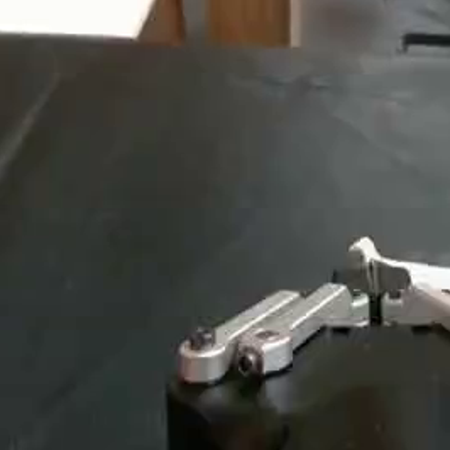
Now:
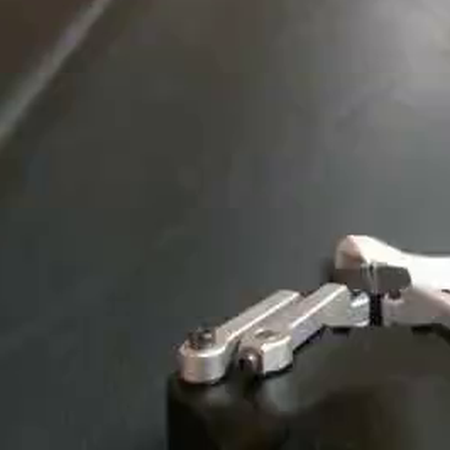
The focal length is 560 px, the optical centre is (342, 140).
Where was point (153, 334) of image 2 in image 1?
out of view
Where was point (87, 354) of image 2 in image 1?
out of view
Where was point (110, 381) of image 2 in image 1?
out of view
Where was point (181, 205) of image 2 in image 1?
out of view
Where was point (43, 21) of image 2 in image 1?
out of view
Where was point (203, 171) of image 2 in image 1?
out of view
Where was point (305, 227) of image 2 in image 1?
out of view
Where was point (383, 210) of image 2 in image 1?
out of view
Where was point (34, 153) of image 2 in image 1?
out of view
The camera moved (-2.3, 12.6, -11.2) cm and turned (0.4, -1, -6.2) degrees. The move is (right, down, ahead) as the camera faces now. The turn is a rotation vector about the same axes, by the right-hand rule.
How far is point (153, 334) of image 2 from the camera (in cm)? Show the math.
Same point in image 1: out of view, so can't triangulate
Depth ≈ 20.6 cm
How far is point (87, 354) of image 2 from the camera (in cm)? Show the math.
Same point in image 1: out of view, so can't triangulate
Depth ≈ 19.7 cm
